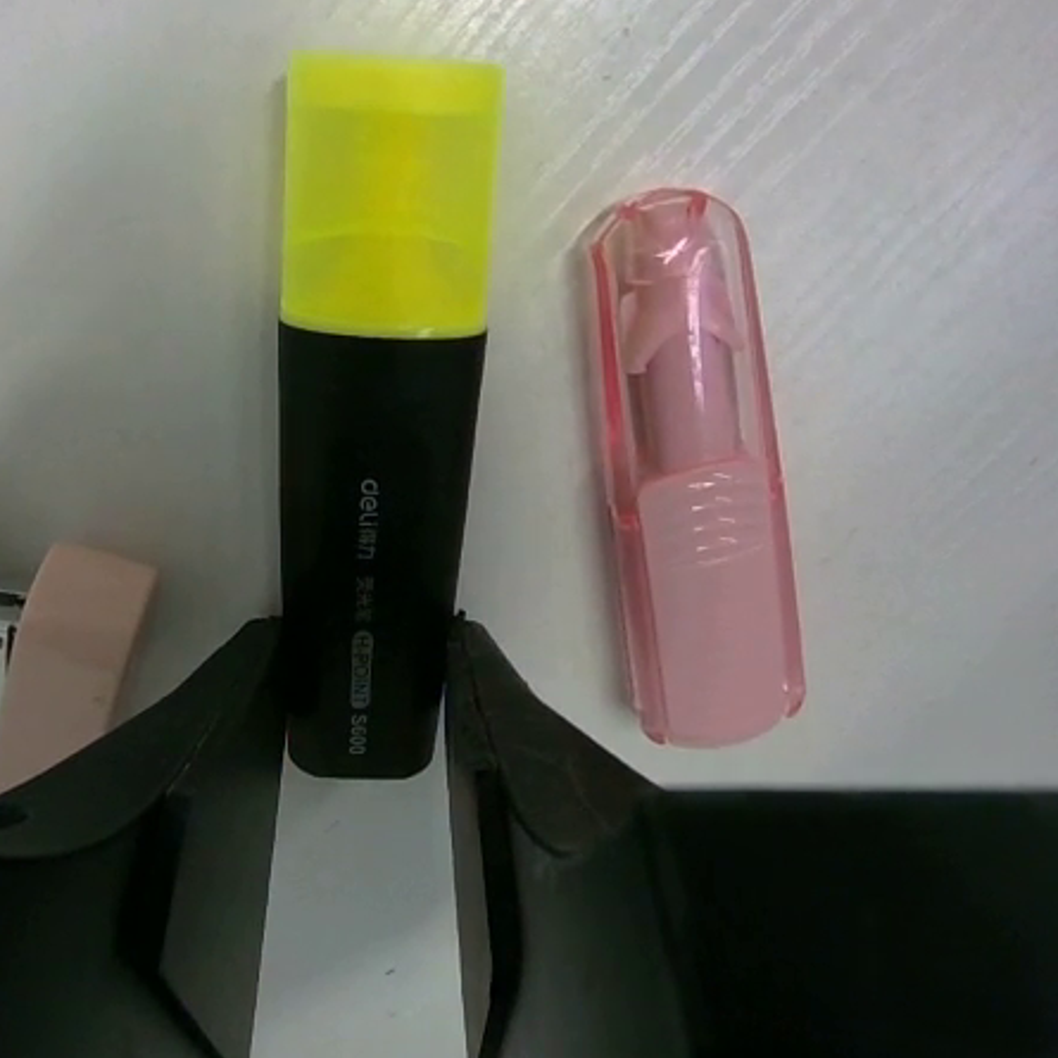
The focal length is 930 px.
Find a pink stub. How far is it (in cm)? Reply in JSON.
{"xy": [695, 479], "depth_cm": 13.1}
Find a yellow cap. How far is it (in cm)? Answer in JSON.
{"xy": [391, 198], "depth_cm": 10.9}
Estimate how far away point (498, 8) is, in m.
0.116
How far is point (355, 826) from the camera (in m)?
0.166
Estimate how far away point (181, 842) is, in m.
0.074
